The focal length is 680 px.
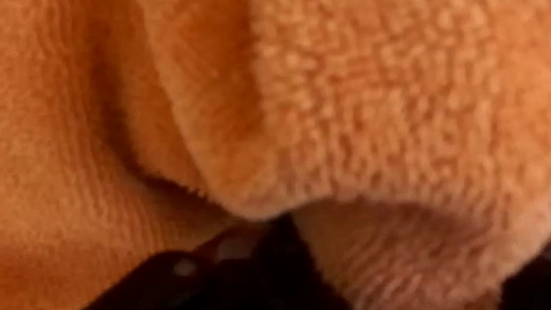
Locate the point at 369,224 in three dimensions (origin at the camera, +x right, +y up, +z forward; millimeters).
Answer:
(14, -10, 104)

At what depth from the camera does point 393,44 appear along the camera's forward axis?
0.090 metres

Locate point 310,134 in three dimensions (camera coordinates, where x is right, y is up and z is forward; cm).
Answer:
(0.5, 0.3, 9.1)

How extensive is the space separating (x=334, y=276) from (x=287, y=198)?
0.021 m

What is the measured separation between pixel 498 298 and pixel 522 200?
0.81 inches

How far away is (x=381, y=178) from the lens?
0.093 m

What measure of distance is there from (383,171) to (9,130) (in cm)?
6.9

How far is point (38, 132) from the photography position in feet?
0.393

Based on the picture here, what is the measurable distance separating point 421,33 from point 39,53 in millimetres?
64

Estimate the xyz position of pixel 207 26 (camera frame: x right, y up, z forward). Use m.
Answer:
(-0.010, 0.019, 0.102)

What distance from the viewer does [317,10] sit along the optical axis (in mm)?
91

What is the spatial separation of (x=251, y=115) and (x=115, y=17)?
3.3 cm

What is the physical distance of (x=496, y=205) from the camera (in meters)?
0.094

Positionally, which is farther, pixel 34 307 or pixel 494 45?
pixel 34 307

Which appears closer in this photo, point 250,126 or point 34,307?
point 250,126

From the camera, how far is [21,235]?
0.132 m

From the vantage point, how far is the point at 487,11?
0.295ft

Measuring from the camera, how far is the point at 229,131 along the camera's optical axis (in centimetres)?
10.0

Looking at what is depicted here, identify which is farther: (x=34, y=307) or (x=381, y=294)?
(x=34, y=307)

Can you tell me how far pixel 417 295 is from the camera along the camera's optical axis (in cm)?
10.9
